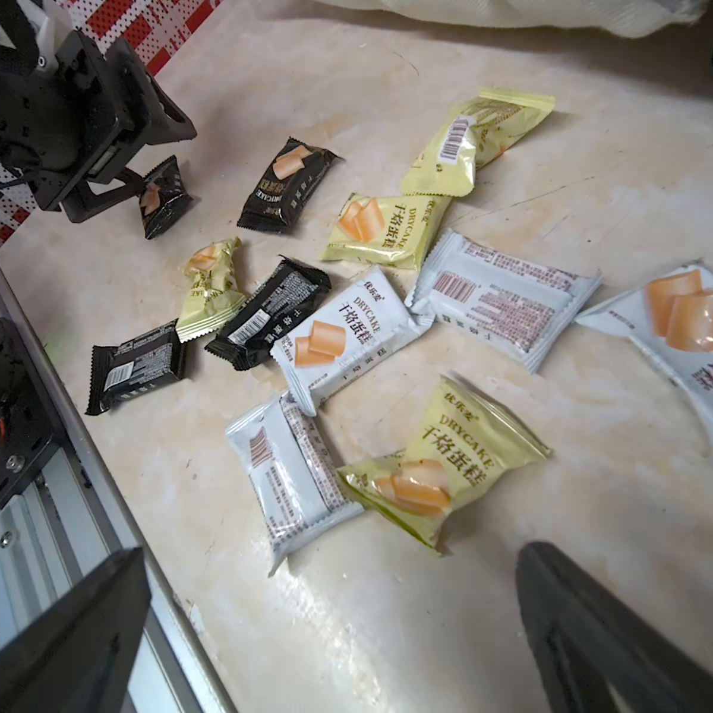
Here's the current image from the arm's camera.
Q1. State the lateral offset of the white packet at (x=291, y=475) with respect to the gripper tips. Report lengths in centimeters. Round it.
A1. left: 2 centimeters

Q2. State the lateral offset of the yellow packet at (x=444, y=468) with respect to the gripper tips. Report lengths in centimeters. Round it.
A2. right: 5 centimeters

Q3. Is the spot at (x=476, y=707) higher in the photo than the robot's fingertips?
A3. no

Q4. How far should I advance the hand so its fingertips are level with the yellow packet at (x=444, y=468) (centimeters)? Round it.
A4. approx. 6 centimeters

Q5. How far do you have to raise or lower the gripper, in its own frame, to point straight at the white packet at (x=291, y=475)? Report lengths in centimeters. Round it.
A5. down: 5 centimeters

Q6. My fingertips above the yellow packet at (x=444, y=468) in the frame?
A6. no

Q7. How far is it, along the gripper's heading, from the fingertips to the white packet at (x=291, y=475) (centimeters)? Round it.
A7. approx. 9 centimeters

